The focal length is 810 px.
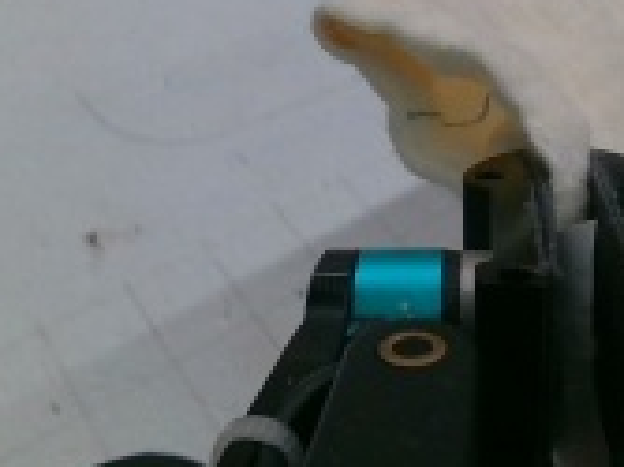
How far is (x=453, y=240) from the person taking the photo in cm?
20.3

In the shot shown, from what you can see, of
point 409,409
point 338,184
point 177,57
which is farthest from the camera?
point 177,57

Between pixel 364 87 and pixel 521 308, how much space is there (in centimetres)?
17.2

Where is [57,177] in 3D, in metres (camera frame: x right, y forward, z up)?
(-0.063, 0.224, 0.015)

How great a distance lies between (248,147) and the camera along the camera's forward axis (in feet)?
0.747

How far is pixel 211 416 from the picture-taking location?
0.178 meters

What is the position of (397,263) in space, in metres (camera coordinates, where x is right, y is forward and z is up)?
(0.009, 0.087, -0.003)

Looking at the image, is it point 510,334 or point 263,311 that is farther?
point 263,311

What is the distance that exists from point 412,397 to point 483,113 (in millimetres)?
65

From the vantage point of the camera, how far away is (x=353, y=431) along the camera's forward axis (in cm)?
6.2

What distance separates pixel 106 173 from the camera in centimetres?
22.4

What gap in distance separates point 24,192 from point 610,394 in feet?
0.568

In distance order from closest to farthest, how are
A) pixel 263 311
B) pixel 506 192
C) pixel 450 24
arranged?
pixel 506 192 < pixel 450 24 < pixel 263 311

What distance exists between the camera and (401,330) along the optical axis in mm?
74

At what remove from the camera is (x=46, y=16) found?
26.7 cm

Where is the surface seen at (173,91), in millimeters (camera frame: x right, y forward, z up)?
(-38, 244, 41)

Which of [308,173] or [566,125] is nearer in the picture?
[566,125]

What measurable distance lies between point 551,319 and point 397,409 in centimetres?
2.5

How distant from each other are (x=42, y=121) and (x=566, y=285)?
0.181 metres

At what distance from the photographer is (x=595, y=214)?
9.4 centimetres

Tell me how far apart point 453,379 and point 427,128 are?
66 millimetres

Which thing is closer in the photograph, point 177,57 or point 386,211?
point 386,211

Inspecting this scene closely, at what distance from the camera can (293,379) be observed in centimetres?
7.6
